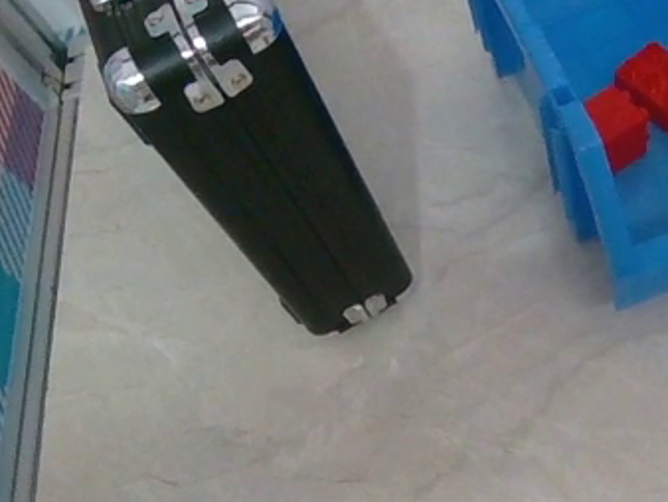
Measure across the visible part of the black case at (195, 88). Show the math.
Actual size ≈ 6.5 cm
Opposite edges: (127, 124), (291, 39)
Apparent size = √((291 - 127)² + (124 - 39)²) = 185 px
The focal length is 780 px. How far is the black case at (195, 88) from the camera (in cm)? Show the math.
Depth = focal length · actual size / apparent size = 780 · 6.5 / 185 = 27.4 cm
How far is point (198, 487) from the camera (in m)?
0.425
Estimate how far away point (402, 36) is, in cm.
53.8
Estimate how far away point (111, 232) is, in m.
0.519
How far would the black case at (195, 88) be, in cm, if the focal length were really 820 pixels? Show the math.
Depth = focal length · actual size / apparent size = 820 · 6.5 / 185 = 28.8 cm
